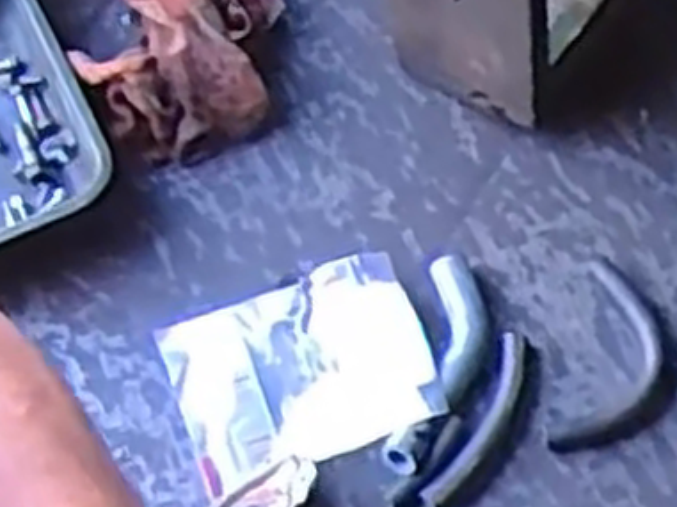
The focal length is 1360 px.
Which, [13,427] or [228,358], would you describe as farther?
[228,358]

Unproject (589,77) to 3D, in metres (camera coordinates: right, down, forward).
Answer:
(0.165, -0.116, 0.893)

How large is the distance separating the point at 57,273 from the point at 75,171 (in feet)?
0.221

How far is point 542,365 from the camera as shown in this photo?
2.689 ft

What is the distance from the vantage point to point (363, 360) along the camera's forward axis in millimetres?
803

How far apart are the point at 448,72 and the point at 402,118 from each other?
46 mm

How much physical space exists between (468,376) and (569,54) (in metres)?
0.228

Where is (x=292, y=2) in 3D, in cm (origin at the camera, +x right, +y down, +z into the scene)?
(-3.3, -17.7, 94.8)

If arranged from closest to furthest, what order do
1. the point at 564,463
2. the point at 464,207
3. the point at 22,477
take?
the point at 22,477 → the point at 564,463 → the point at 464,207

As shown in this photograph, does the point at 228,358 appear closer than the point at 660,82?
Yes

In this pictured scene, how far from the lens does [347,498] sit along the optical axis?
0.779m

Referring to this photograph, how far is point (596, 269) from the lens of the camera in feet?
2.782

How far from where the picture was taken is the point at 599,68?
0.895 meters

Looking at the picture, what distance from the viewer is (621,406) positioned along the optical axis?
803 mm

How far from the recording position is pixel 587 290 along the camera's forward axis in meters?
0.840

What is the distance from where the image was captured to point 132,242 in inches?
34.17

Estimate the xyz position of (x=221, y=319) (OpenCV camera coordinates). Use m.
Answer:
(-0.071, 0.040, 0.825)

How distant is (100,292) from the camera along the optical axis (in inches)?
33.30

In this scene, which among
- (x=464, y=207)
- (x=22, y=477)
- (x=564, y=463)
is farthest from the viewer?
(x=464, y=207)

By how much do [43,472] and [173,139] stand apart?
536mm

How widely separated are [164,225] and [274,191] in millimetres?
75

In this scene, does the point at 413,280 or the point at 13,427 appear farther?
the point at 413,280

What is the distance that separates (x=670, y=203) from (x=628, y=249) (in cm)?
4.6
